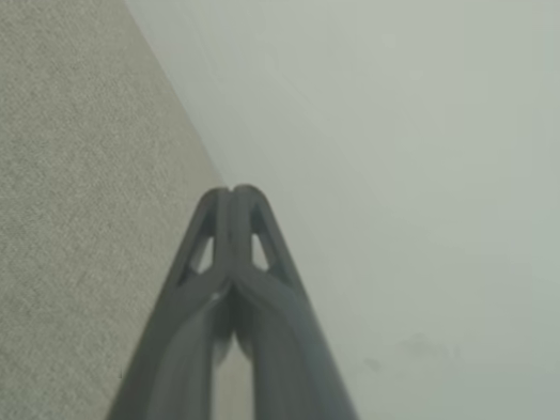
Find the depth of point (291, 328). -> Approx. 7.4 centimeters
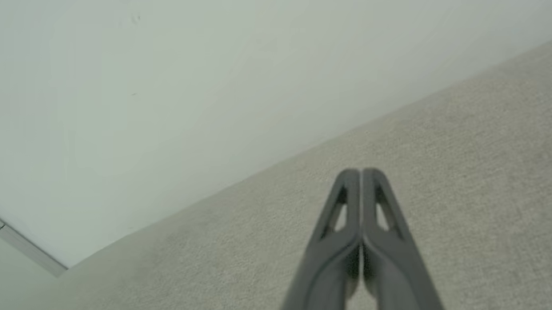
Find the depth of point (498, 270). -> Approx. 19.3 centimeters
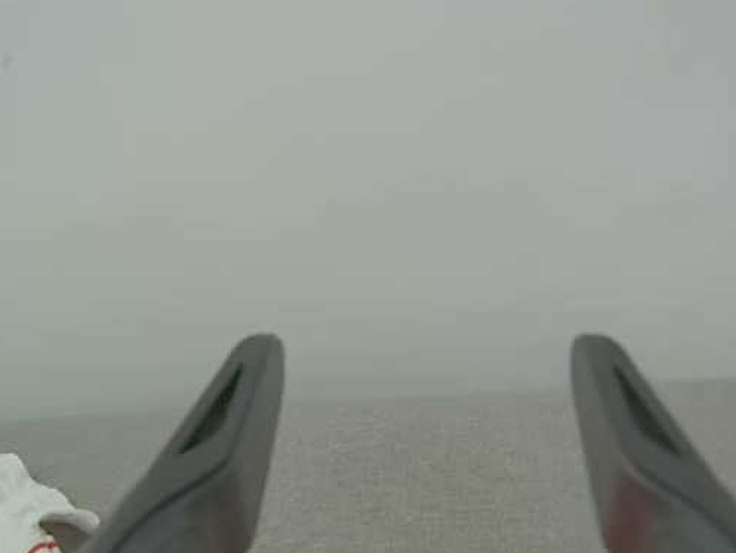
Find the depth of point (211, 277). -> Approx. 67.5 centimeters
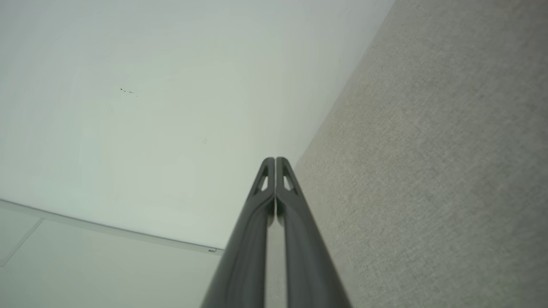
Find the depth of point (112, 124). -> Approx. 65.0 centimeters
